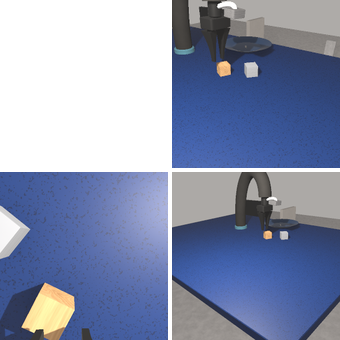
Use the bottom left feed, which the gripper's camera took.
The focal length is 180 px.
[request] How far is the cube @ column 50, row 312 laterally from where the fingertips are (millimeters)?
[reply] Around 13 millimeters left.
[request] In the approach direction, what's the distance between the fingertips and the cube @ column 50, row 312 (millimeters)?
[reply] 16 millimeters along the approach axis.
